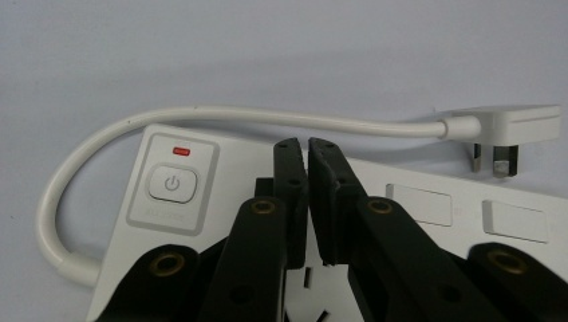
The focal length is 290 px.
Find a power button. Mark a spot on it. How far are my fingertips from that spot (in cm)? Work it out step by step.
Where the fingertips would meet: pixel (310, 166), depth ~ 11.2 cm
Power button: pixel (172, 187), depth ~ 11.4 cm
Ahead = object depth - fingertip depth = 11.4 - 11.2 = 0.2 cm
Right of the fingertips ~ -5.4 cm
Down from the fingertips ~ 0.8 cm
Straight-line distance = sqrt(ahead**2 + right**2 + down**2) = sqrt(0.2**2 + (-5.4)**2 + 0.8**2) = 5.5 cm
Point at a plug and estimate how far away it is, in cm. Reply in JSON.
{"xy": [515, 124], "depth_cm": 12.9}
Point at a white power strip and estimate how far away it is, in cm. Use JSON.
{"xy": [470, 212], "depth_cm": 12.5}
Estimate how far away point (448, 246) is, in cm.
12.0
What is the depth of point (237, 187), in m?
0.118
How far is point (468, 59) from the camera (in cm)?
17.9
